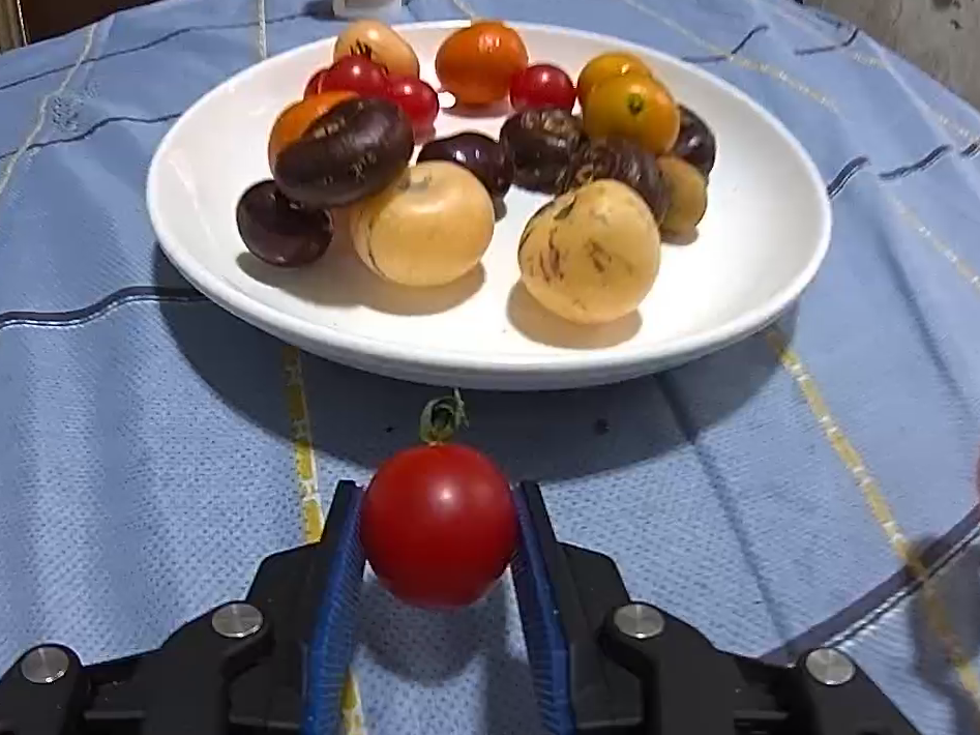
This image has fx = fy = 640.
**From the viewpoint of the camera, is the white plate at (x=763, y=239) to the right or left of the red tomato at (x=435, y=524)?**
Right.

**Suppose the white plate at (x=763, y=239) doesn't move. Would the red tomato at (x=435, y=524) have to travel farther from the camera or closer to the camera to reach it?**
Farther.

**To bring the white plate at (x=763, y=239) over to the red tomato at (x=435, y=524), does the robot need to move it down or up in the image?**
Down.

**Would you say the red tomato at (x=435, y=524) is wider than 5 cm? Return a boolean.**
False

